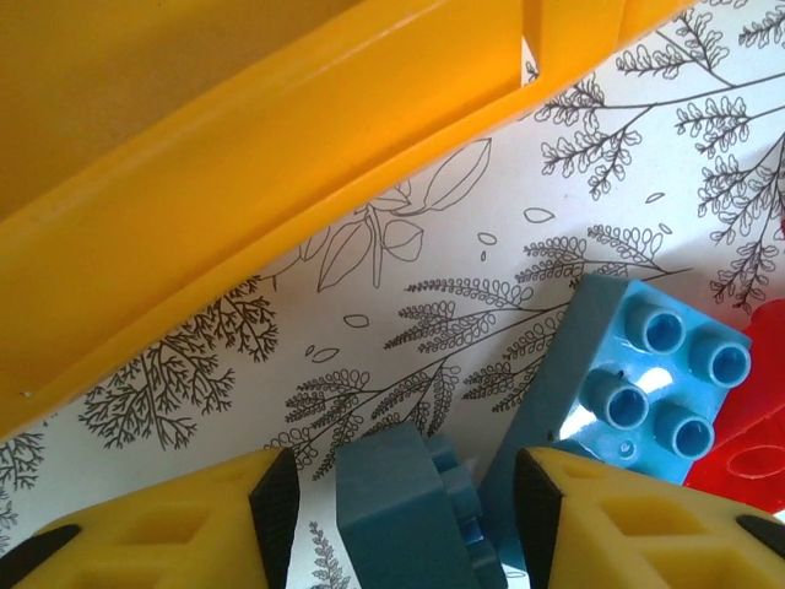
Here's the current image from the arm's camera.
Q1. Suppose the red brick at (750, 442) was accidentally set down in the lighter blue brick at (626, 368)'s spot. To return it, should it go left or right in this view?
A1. Right

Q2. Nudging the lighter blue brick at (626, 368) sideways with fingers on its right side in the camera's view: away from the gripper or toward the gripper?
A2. Toward the gripper

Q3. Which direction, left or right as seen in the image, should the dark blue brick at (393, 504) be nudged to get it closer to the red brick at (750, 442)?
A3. Right

